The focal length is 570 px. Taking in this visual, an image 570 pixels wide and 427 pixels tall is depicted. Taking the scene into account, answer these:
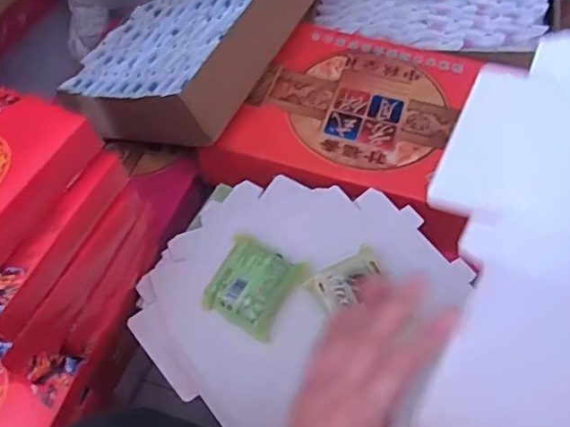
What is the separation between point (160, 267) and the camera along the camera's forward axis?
0.73 metres

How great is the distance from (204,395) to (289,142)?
1.357 ft

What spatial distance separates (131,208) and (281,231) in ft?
0.68

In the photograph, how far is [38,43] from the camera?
4.532 feet

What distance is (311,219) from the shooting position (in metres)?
0.78

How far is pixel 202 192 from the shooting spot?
967 mm

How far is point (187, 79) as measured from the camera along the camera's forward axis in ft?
2.67

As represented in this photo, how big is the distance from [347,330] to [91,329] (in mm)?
383

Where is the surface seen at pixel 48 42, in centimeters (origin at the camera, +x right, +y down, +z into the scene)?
(-56.5, -40.9, 139.3)

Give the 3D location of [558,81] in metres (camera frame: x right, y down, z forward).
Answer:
(0.206, -0.099, 0.437)

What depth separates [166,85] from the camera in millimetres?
834

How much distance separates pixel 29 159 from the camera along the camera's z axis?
506mm

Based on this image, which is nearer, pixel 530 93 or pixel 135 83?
pixel 530 93

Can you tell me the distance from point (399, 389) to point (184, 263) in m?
0.46

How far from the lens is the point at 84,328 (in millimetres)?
624

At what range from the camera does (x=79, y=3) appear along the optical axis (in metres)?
1.25

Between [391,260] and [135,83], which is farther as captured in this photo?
[135,83]

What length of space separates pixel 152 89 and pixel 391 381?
65.0 centimetres

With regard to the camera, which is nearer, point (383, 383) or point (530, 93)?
point (383, 383)

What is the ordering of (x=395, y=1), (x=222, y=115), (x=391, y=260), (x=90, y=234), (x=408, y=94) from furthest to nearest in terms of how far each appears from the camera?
(x=395, y=1), (x=408, y=94), (x=222, y=115), (x=391, y=260), (x=90, y=234)

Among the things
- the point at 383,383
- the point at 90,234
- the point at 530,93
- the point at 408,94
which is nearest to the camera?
the point at 383,383

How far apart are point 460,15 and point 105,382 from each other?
87.6 cm

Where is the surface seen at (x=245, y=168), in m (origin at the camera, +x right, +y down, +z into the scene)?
(-0.059, -0.066, 0.859)
